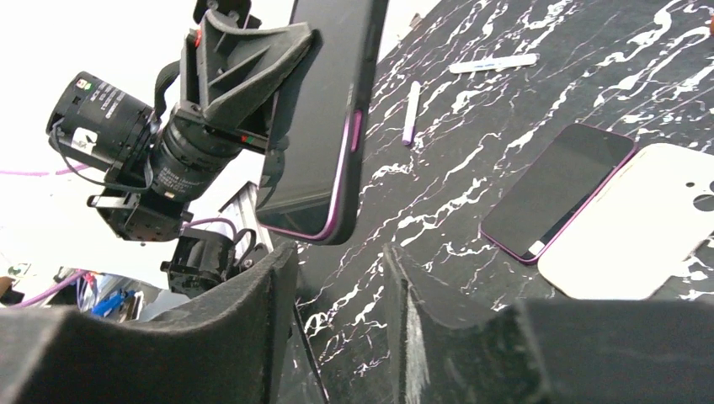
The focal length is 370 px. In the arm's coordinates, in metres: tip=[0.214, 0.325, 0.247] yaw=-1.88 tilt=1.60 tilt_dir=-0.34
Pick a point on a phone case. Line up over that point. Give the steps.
Phone case: pixel (613, 257)
Where the gripper would land: (518, 381)
Offset right in the picture ≈ 0.101 m
Offset up in the picture ≈ 0.072 m
Picture right, in the arm's axes = (cos(yaw), sin(yaw)) = (cos(-1.88), sin(-1.88)) = (-0.304, -0.953)
Picture up, in the arm's axes = (-sin(yaw), cos(yaw)) = (0.953, -0.304)
Move = offset right · picture right + offset up · picture up = 0.101 · (-0.304, -0.953) + 0.072 · (0.953, -0.304) = (0.038, -0.118) m
Goal = tip + move = (0.214, 0.325) + (0.038, -0.118) = (0.252, 0.207) m
Distance to move = √(0.038² + (-0.118)²) = 0.124 m
Lined up to begin with (within 0.02 m)? 0.124 ≥ 0.02, so no
